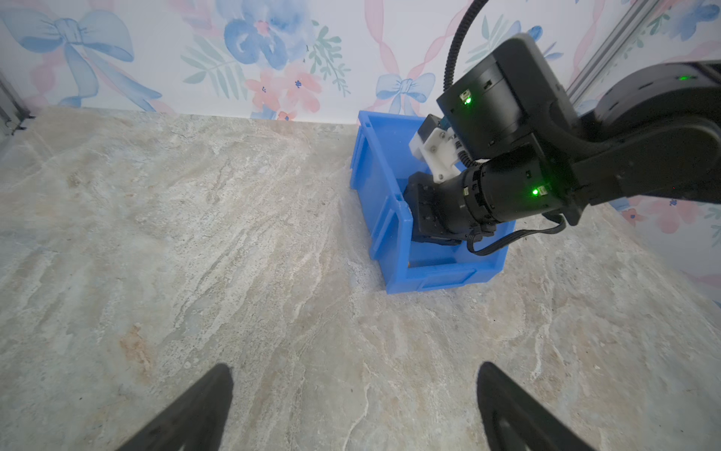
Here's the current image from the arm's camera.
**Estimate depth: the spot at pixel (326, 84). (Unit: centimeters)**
50.7cm

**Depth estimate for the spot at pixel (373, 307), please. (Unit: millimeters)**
313mm

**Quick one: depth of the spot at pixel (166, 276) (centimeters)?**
28.4cm

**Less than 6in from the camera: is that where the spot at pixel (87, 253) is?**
no

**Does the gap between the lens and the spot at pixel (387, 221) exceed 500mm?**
no

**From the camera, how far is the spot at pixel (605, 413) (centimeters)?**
29.7cm

